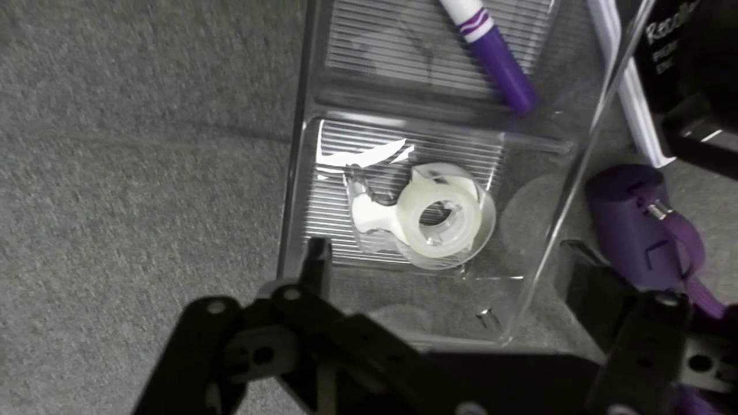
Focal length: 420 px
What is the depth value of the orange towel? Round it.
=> orange towel not found
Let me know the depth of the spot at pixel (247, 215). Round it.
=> 25 cm
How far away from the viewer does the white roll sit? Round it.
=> 25 cm
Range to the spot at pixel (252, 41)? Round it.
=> 21 cm
